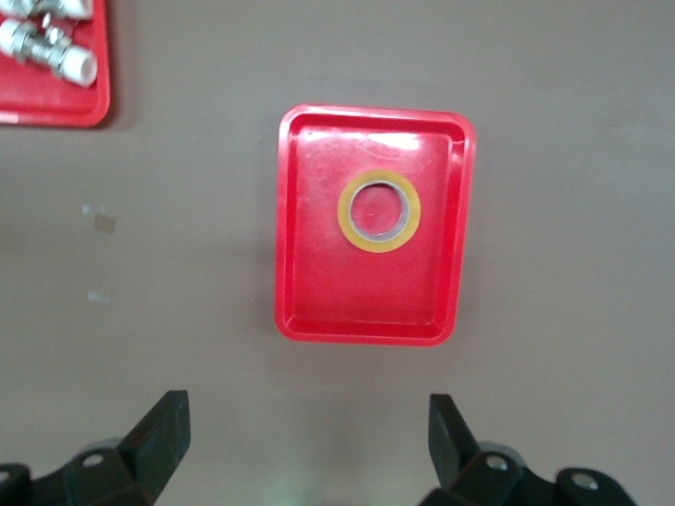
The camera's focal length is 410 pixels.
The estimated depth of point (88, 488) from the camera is 9.6 centimetres.
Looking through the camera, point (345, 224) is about 56.5 centimetres away.
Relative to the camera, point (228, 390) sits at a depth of 64.6 centimetres.
